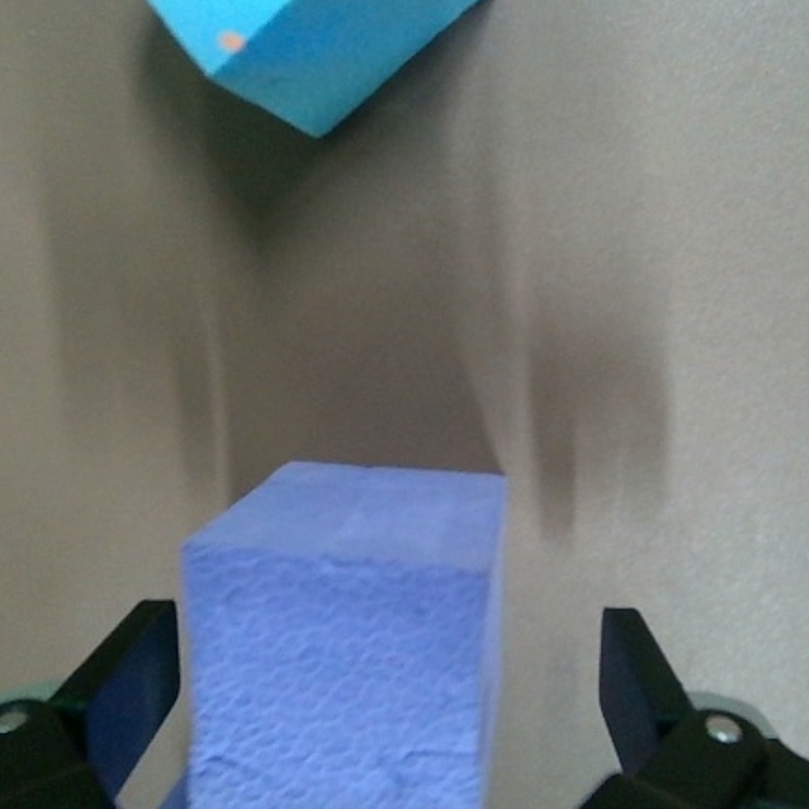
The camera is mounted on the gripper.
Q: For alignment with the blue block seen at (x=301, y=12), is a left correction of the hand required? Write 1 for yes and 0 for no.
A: 1
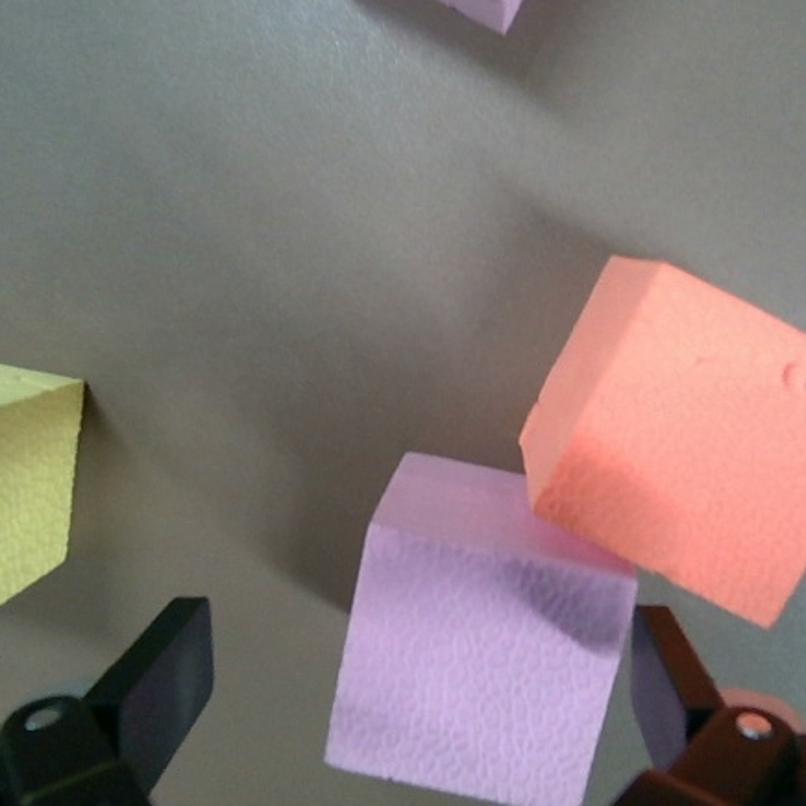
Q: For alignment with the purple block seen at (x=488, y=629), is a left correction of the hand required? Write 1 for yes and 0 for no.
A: 0
